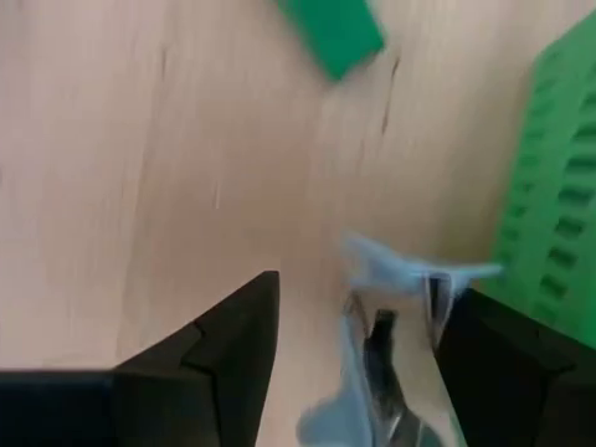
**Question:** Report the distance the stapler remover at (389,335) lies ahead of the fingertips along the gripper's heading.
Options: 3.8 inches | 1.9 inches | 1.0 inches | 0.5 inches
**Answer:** 0.5 inches

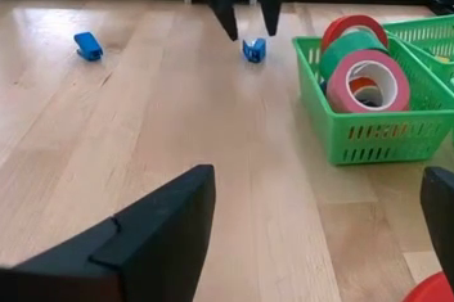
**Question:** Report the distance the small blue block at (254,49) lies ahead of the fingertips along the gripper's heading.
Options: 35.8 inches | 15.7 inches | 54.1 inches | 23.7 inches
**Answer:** 15.7 inches

